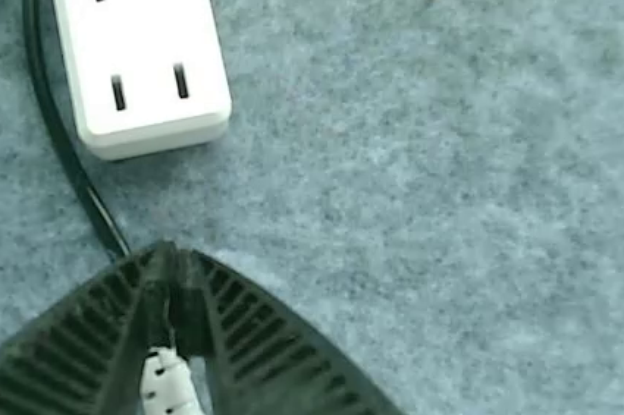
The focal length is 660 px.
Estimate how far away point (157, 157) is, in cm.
14.2
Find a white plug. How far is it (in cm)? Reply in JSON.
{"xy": [143, 60], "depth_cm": 12.5}
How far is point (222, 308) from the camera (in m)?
0.11
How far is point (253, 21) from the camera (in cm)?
14.9
